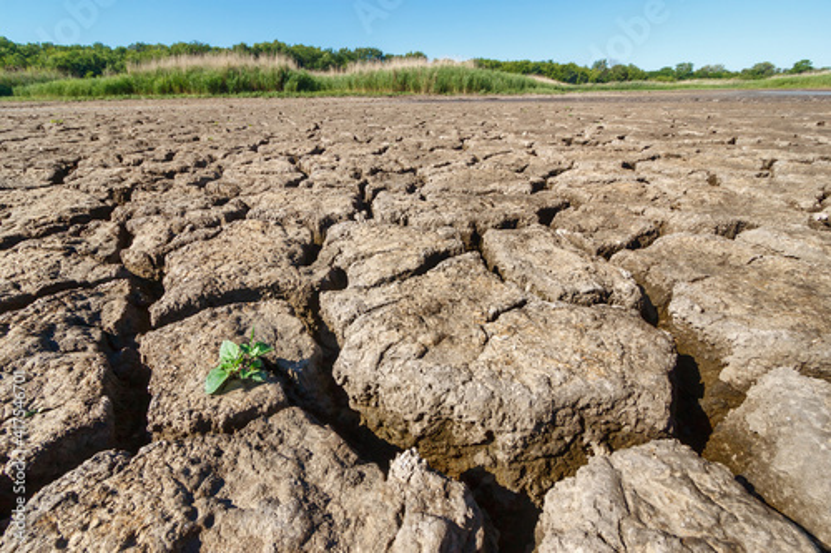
Operator: Looking at this photo, what's the depth of the spot at [647, 409]? I need it in centimeters. Just the number.
Robot: 42.8
Operator: Looking at this photo, what's the depth of the spot at [457, 347]? I need it in centimeters. Just the number.
Robot: 46.1
Operator: Looking at this photo, what's the depth of the green sprout located at [238, 364]? I need it in centimeters. Just the number.
Robot: 44.0
Operator: Looking at this photo, what's the depth of the dried mud slab located at [497, 374]? I need it in centimeters. Just the number.
Robot: 44.2
Operator: Looking at this photo, what's the depth of the spot at [467, 339]? I need it in centimeters. Just the number.
Robot: 46.7
Operator: Looking at this photo, what's the depth of the spot at [379, 429]? I need it in centimeters. Just the number.
Robot: 44.6
